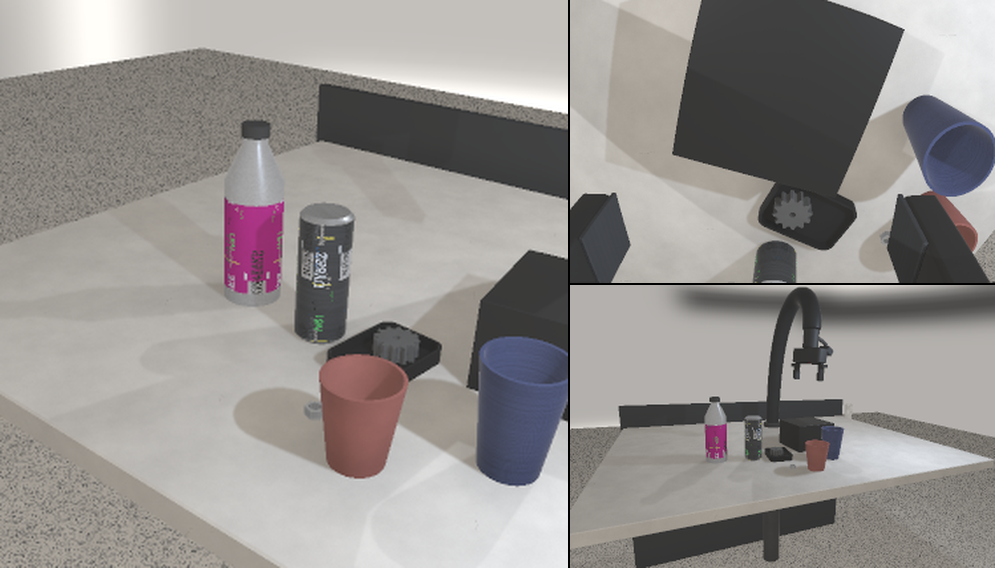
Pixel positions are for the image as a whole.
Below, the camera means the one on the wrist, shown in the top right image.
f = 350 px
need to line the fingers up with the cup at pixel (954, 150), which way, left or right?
right
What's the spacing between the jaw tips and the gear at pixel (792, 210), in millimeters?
273 millimeters
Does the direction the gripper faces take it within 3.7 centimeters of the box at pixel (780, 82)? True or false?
true
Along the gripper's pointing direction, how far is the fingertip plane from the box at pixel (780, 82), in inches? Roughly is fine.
6 inches
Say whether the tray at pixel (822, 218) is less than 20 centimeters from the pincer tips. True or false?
false
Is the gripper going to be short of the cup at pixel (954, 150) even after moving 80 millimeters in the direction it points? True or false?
true
